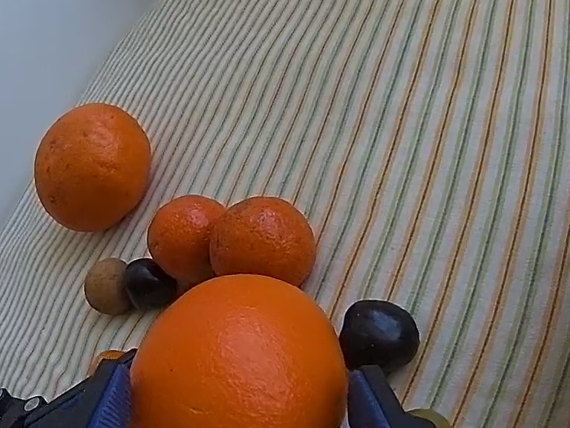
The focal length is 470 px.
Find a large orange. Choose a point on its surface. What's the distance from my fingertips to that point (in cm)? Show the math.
Where the fingertips would meet: pixel (237, 384), depth: about 12.9 cm
Large orange: pixel (92, 162), depth: about 22.3 cm
Forward = object depth - fingertip depth = 22.3 - 12.9 = 9.4 cm
Right of the fingertips: about -7.1 cm
Down from the fingertips: about -8.2 cm
Total distance = sqrt(forward^2 + right^2 + down^2) = sqrt(9.4^2 + (-7.1)^2 + (-8.2)^2) = 14.4 cm
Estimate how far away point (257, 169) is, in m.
0.215
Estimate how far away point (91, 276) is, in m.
0.216
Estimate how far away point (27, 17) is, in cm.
31.7
